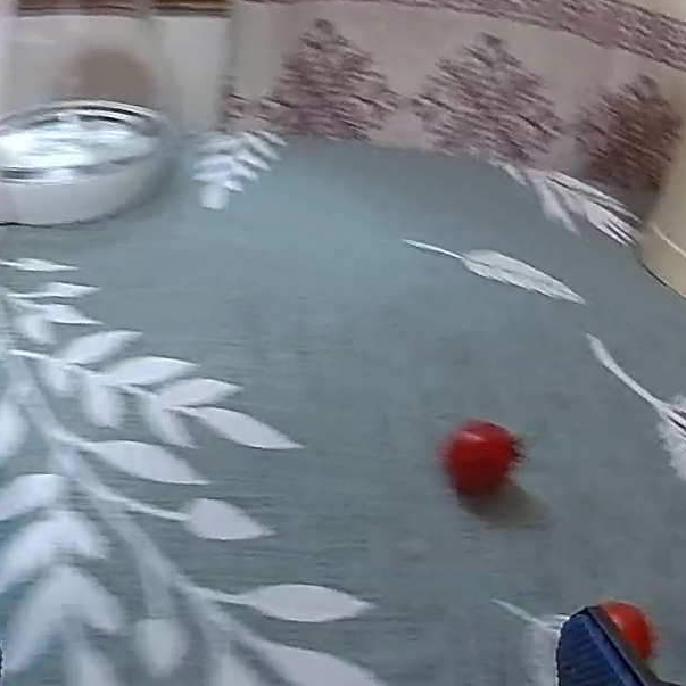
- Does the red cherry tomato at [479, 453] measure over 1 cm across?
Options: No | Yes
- Yes
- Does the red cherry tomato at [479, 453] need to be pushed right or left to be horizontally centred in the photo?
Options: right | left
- left
